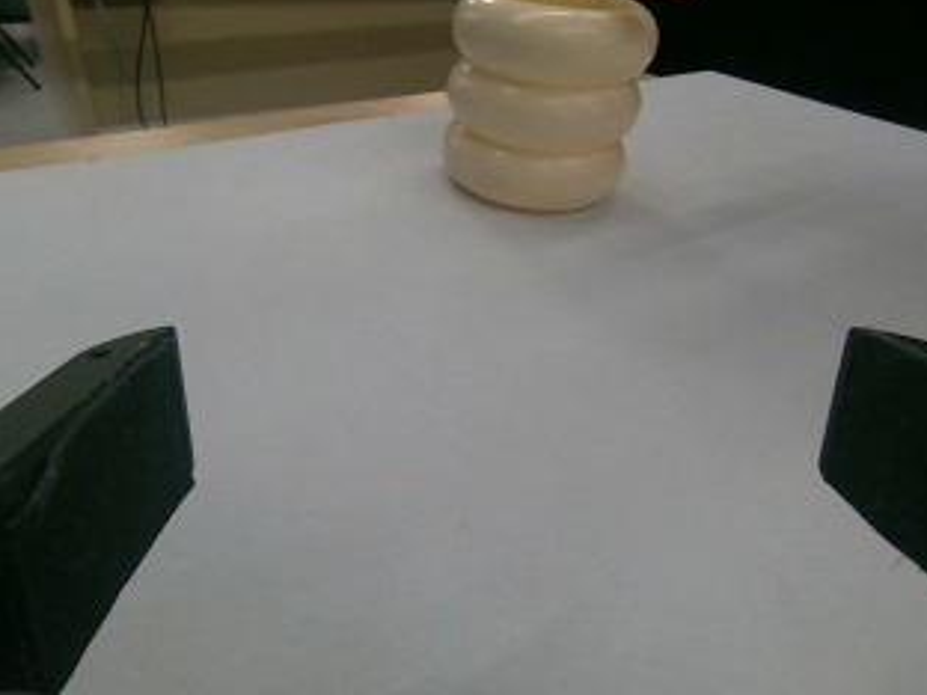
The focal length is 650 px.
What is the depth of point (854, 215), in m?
0.38
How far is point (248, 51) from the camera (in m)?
1.44
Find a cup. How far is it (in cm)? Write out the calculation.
Pixel: (551, 93)
Opposite edges: (446, 84), (640, 112)
Size in the image = sqrt((640 - 446)**2 + (112 - 84)**2) = 196 px
Real size ~ 10.1 cm
Distance from the camera = focal length * real size / size in the image = 650 * 10.1 / 196 = 33.5 cm
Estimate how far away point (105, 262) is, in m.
0.27
